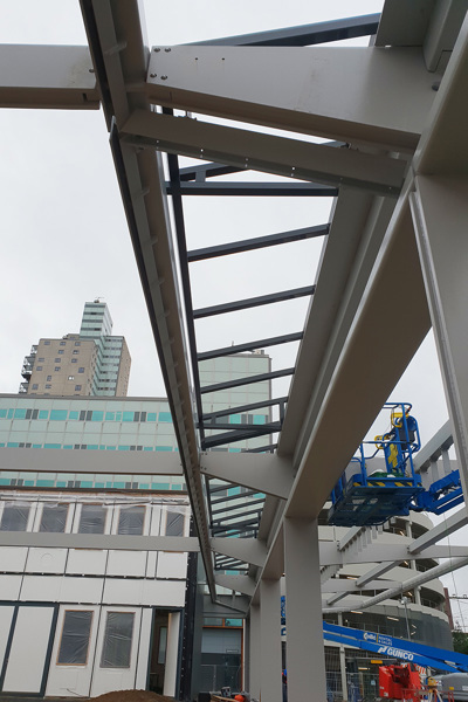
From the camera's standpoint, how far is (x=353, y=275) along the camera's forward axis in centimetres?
478

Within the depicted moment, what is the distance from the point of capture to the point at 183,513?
73.0ft

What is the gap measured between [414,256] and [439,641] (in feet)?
151

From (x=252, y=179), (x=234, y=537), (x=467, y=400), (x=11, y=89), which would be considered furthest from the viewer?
(x=234, y=537)

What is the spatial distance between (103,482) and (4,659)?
7.66m

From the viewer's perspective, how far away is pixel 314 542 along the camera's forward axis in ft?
27.8

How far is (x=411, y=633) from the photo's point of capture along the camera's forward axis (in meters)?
38.2

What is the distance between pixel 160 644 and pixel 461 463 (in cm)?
2349

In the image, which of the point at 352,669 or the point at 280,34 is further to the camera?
the point at 352,669

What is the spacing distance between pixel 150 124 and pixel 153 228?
0.98m

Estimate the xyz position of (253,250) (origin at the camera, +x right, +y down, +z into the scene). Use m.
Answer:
(0.18, -0.91, 5.07)

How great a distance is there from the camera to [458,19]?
2662 mm

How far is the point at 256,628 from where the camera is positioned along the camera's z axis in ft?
65.9

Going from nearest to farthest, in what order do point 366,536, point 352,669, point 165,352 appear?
point 165,352
point 366,536
point 352,669

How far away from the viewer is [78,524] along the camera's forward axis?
22078 mm

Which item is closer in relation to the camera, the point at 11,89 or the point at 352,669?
the point at 11,89

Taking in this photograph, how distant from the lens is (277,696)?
596 inches

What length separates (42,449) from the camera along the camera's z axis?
377 inches

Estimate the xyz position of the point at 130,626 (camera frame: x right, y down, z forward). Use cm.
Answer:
(-377, 1004, 2023)

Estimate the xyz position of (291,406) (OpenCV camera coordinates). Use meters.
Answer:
(0.76, 0.73, 7.26)

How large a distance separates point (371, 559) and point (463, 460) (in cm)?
1181

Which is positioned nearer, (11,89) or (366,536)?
(11,89)

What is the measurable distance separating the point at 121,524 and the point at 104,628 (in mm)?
3718
